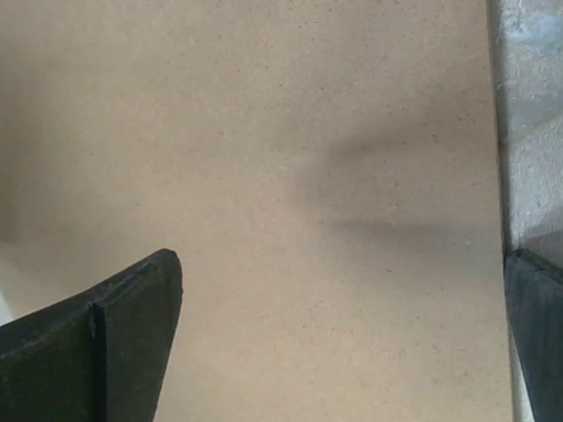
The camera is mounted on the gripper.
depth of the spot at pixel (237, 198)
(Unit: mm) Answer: around 197 mm
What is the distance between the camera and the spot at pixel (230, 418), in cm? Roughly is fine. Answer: around 27 cm
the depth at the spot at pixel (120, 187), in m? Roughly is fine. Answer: around 0.24 m
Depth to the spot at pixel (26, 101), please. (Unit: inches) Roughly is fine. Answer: around 10 in
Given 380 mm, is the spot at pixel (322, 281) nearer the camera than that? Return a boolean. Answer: true
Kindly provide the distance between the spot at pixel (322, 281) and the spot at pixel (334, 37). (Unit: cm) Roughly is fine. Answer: around 8 cm
